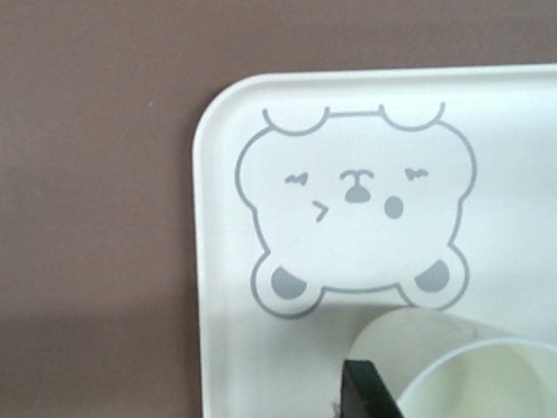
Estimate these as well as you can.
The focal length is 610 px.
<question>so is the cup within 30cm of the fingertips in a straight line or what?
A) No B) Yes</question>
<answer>B</answer>
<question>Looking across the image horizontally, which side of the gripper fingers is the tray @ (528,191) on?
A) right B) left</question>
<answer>A</answer>
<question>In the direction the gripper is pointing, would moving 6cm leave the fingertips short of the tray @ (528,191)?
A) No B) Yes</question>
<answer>B</answer>
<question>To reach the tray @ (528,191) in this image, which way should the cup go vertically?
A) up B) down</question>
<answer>A</answer>
